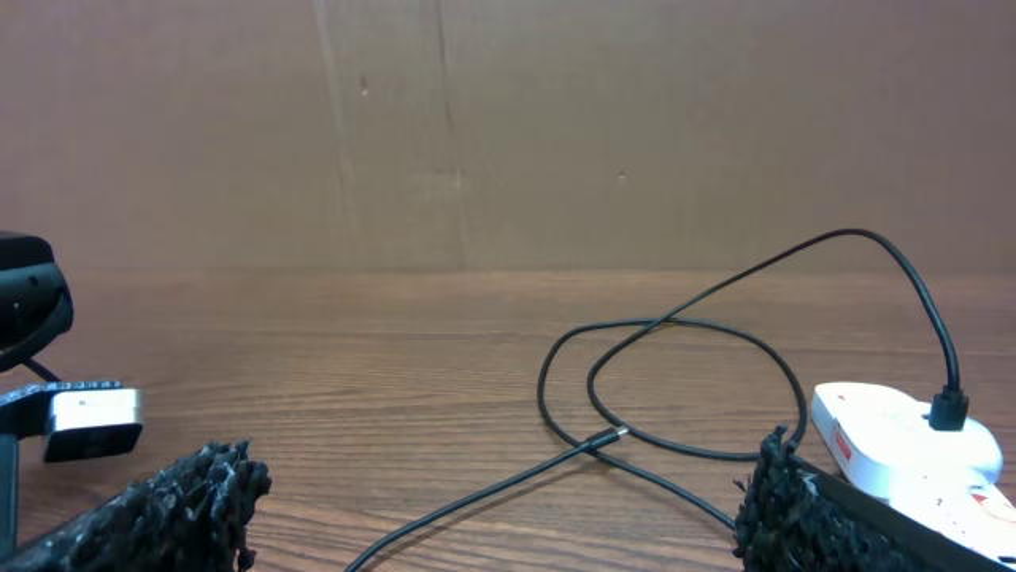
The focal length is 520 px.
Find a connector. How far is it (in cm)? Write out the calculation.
Location: (950, 404)
Opposite edges: (944, 430), (953, 389)
Size in the image = sqrt((953 - 944)^2 + (430 - 389)^2) = 42 px
True size ≈ 2.2 cm
Distance = focal length * true size / size in the image = 520 * 2.2 / 42 = 27.2 cm
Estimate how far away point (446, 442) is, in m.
0.375
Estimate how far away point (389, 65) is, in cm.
58.4
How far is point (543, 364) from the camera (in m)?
0.455
